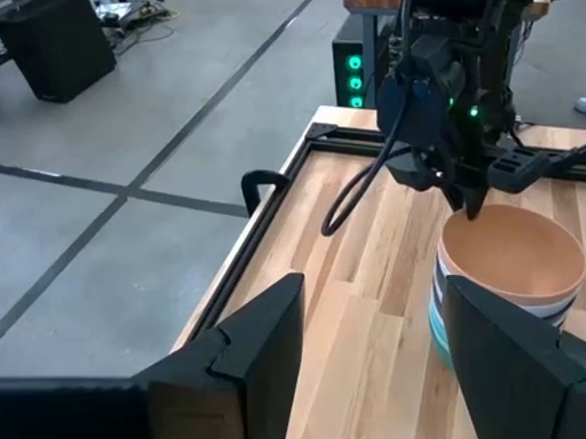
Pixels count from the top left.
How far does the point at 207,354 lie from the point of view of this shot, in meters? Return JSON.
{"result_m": 0.068}
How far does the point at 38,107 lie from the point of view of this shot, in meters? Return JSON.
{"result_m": 3.356}
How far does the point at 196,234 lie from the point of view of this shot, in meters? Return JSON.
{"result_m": 2.128}
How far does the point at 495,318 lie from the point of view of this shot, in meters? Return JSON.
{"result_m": 0.077}
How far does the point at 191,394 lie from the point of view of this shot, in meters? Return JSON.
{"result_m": 0.045}
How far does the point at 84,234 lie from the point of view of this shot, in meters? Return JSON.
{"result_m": 2.244}
